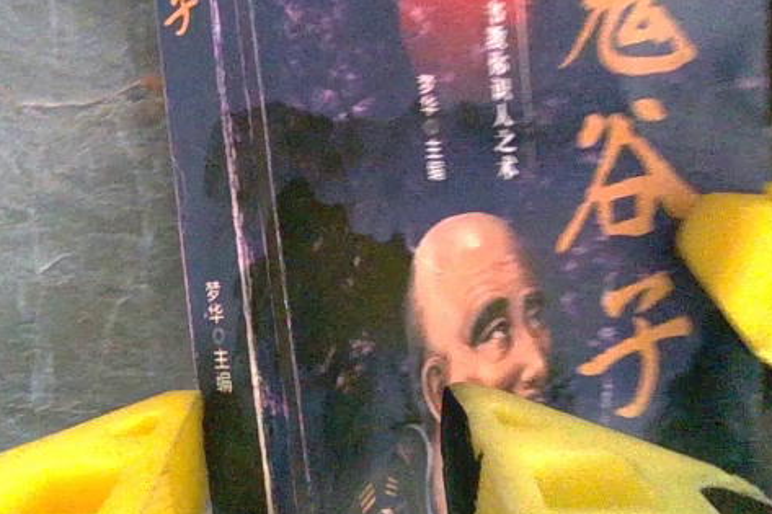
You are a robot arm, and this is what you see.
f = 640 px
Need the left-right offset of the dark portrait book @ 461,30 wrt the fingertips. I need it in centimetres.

right 2.5

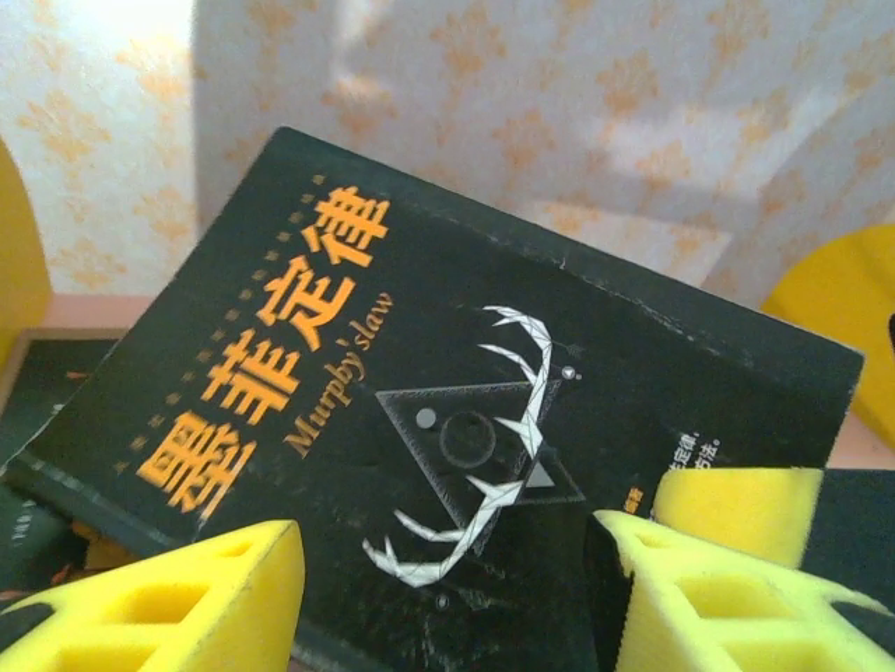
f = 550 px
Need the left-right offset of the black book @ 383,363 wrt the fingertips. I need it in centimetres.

left 2.0

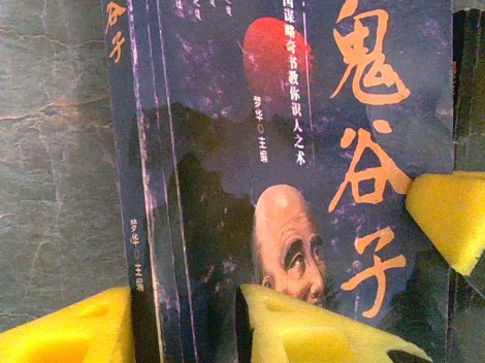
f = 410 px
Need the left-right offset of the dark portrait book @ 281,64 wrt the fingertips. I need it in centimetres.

right 2.9

